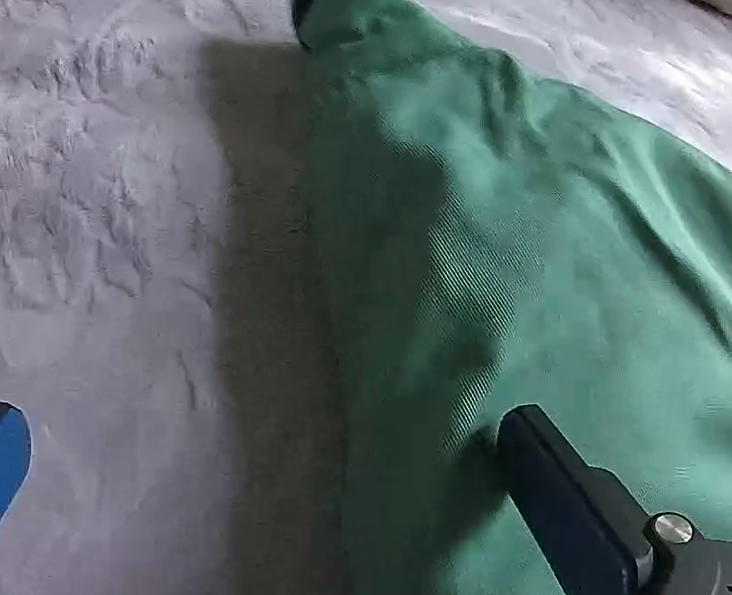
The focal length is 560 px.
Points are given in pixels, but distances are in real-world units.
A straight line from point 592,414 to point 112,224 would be 16 centimeters long.
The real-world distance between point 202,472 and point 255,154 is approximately 11 centimeters.
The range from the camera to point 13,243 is 17 centimeters.
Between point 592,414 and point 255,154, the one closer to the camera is point 592,414.
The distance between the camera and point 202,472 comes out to 16 centimeters.
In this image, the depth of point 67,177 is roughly 18 centimeters.
